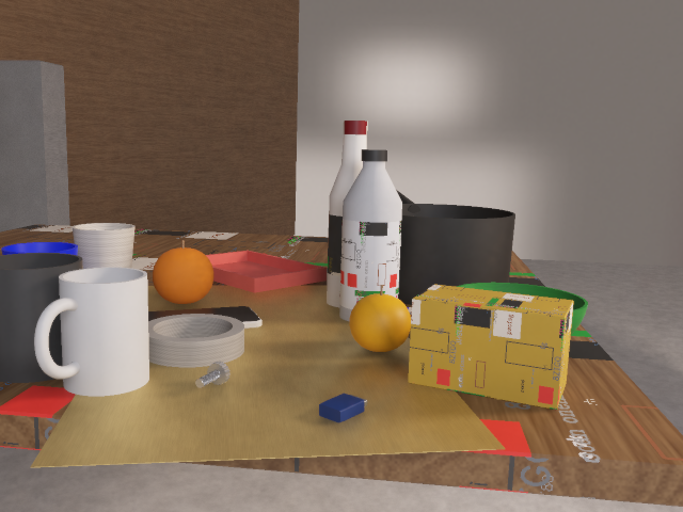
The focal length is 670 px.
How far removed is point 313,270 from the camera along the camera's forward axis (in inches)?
38.34

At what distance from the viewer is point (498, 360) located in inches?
21.43

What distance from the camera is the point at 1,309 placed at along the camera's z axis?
541 millimetres

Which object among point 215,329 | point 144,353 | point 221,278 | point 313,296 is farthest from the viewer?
point 221,278

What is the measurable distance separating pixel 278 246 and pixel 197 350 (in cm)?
70.8

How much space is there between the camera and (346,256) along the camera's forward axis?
767 mm

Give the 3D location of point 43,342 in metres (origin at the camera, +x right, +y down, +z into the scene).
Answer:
(-0.221, 0.064, 0.489)

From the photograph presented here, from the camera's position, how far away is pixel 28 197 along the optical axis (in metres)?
1.976

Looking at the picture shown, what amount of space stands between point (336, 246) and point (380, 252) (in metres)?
0.091

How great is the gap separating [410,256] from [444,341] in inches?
11.89

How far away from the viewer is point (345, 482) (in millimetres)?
1679

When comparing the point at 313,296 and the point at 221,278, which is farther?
the point at 221,278

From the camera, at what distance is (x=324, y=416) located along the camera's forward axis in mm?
501

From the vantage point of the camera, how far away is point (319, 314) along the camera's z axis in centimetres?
80.2

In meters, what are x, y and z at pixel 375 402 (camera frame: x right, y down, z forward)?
(0.027, 0.117, 0.534)

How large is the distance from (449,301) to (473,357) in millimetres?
50

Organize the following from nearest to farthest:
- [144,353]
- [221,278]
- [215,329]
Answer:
[144,353]
[215,329]
[221,278]

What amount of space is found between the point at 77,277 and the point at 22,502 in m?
1.230

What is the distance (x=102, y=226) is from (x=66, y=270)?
24.1 centimetres

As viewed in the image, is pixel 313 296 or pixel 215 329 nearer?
pixel 215 329

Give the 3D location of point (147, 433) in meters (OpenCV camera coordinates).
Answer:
(-0.136, 0.125, 0.465)

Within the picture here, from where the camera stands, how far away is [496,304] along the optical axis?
55.4 cm
